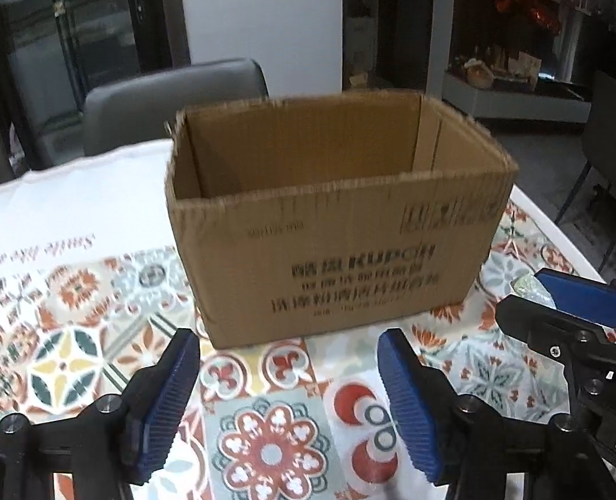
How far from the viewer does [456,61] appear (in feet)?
6.88

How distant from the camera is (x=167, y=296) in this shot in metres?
0.33

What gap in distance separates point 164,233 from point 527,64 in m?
2.73

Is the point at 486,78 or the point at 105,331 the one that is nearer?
the point at 105,331

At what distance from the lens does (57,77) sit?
1081 millimetres

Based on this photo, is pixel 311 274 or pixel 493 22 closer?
pixel 311 274

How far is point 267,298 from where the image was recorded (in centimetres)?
24.3

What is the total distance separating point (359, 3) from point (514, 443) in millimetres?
3889

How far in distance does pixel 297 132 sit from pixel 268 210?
0.15 metres

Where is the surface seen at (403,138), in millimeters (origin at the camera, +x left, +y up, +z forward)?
(-98, 114, 342)

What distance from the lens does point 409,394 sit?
0.09 m

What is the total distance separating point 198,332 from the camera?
0.984 ft

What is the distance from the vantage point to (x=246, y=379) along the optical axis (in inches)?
10.56

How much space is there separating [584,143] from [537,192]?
583 mm

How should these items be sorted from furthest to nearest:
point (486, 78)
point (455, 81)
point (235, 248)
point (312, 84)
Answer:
1. point (455, 81)
2. point (486, 78)
3. point (312, 84)
4. point (235, 248)

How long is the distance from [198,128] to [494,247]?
34.4 centimetres

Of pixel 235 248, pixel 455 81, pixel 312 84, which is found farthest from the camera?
pixel 455 81

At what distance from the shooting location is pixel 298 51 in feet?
4.04

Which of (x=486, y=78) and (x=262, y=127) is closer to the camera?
(x=262, y=127)

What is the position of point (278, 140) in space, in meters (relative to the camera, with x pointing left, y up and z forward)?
(0.027, 0.102, 0.317)

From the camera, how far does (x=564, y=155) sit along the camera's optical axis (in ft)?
7.06

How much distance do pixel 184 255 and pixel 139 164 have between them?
408 millimetres

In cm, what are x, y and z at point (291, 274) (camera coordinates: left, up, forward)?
(1.1, -1.6, 23.1)
